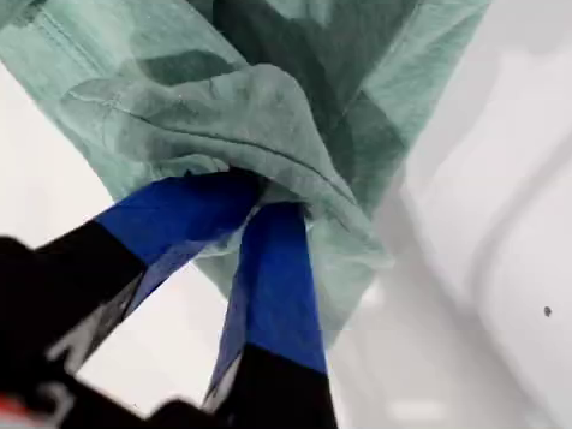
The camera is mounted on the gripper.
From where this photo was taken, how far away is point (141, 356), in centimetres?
29.0 cm.

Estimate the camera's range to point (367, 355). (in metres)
0.232 m.

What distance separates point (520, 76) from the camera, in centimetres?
18.1 cm.

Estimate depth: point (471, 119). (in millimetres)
190 mm.

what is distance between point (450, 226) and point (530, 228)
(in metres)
0.024 m.

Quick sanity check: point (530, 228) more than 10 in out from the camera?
No.

